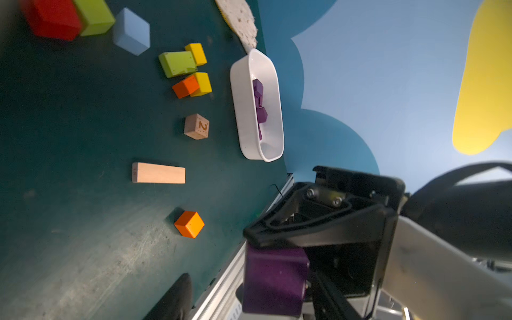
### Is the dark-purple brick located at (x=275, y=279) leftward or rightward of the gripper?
right

